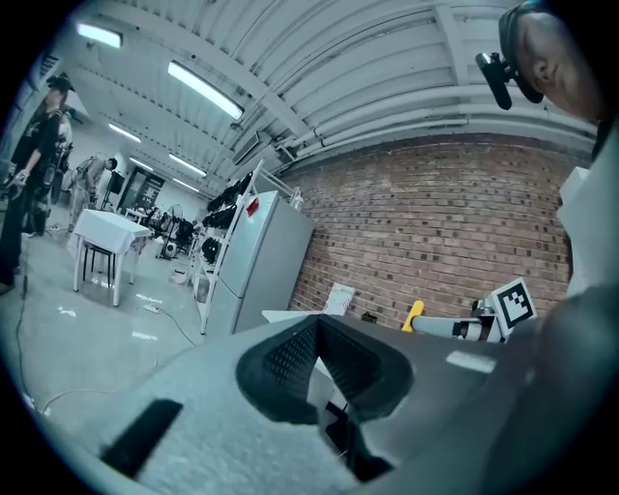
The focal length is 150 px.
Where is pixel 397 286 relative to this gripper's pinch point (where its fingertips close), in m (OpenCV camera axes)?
(0.551, 0.237, 0.765)

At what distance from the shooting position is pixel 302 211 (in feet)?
5.856

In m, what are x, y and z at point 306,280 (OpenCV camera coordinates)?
(-0.069, 0.366, 1.387)

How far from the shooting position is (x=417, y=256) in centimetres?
85.1

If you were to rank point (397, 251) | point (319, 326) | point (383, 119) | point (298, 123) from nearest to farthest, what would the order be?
point (319, 326), point (397, 251), point (383, 119), point (298, 123)

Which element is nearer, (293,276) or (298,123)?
(293,276)

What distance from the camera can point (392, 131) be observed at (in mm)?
1103

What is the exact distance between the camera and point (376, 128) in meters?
1.149

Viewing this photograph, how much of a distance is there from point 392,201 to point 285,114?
171.5 cm

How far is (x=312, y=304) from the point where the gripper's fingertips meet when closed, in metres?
1.244

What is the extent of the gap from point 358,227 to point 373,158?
32.12 inches

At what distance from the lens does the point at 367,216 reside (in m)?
1.196

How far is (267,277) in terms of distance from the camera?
1120mm

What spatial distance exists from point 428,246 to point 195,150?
15.692 ft

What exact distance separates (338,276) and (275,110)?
6.732ft

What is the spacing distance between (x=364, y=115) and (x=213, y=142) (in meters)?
3.072

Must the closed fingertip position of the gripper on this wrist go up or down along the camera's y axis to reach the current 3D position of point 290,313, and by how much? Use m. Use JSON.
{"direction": "down", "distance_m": 0.387}

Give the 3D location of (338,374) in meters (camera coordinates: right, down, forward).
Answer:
(0.017, 0.089, 0.078)

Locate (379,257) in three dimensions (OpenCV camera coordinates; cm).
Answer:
(49.1, 10.7, 102.1)

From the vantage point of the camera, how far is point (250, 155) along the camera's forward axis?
232.9cm

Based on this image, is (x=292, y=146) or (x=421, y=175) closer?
(x=421, y=175)

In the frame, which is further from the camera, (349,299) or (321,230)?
(321,230)

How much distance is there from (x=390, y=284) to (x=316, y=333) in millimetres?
989

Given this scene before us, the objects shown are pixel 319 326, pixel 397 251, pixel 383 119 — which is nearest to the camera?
pixel 319 326

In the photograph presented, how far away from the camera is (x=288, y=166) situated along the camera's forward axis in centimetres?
229.6

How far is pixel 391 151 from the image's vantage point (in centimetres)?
123.3

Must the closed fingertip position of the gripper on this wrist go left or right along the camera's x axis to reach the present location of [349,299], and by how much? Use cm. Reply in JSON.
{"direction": "right", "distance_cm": 25.8}
